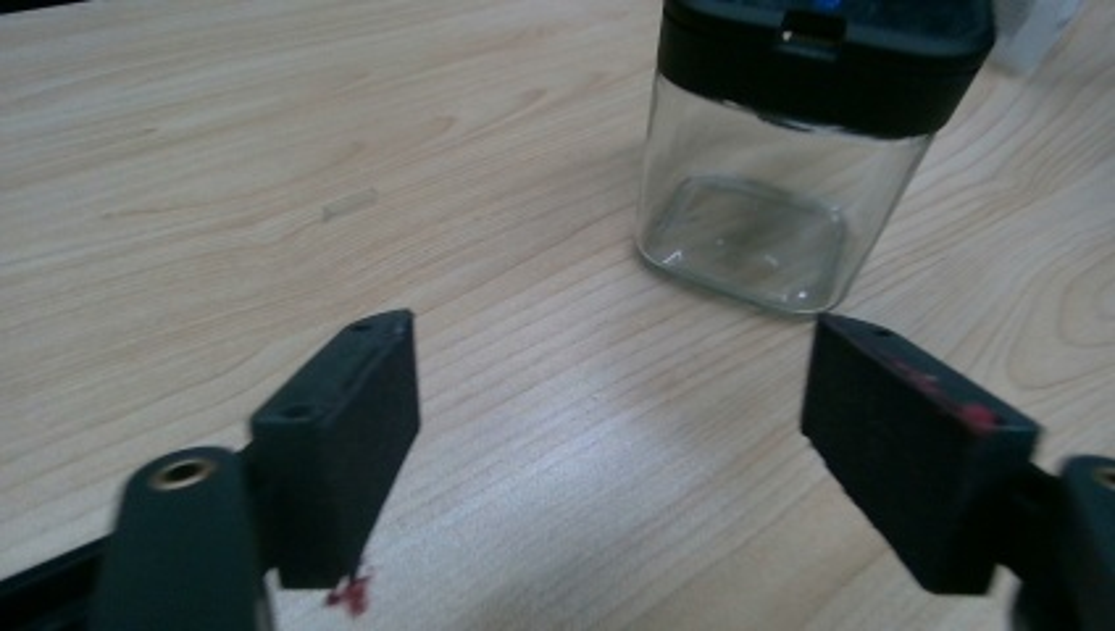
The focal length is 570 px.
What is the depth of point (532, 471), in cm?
14.6
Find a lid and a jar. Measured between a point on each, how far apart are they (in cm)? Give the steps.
Lid: at (861, 67), depth ≈ 12.7 cm
Jar: at (811, 88), depth ≈ 13.3 cm
Offset across the image ≈ 0.9 cm
Depth offset = 13.3 - 12.7 = 0.6 cm
Total distance = sqrt(offset across the image^2 + depth offset^2) = sqrt(0.9^2 + 0.6^2) = 1.1 cm
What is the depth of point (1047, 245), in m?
0.209
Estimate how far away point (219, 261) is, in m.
0.196
